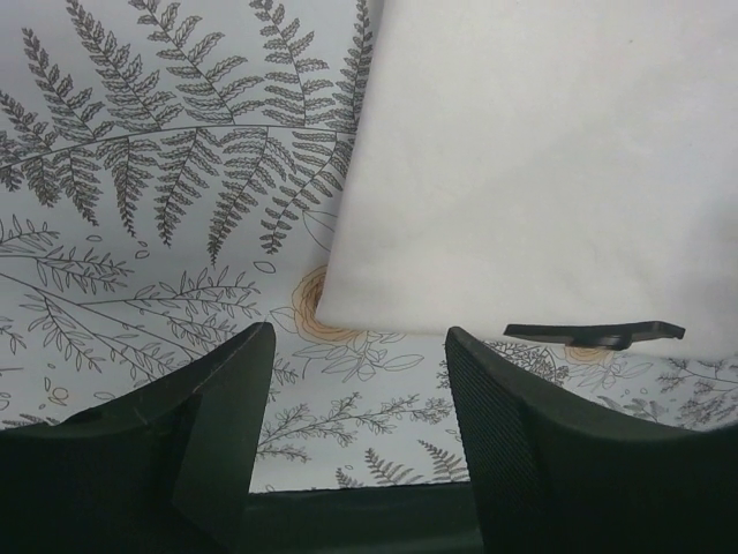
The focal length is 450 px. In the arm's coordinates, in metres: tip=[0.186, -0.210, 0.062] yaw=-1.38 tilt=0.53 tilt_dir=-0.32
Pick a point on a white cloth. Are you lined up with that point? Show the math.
White cloth: at (544, 172)
Where the gripper would land: (330, 286)
Offset right in the picture ≈ 0.089 m
Offset up in the picture ≈ 0.043 m
Picture right, in the arm's axes = (cos(yaw), sin(yaw)) = (cos(-1.38), sin(-1.38)) = (0.190, -0.982)
Picture up, in the arm's axes = (-sin(yaw), cos(yaw)) = (0.982, 0.190)
Move = offset right × picture right + offset up × picture up = 0.089 × (0.190, -0.982) + 0.043 × (0.982, 0.190) = (0.059, -0.079) m
Goal = tip + move = (0.186, -0.210) + (0.059, -0.079) = (0.245, -0.289) m
Length of the move = √(0.059² + (-0.079)²) = 0.099 m
Lined up (within 0.02 m)? 0.099 ≥ 0.02, so no
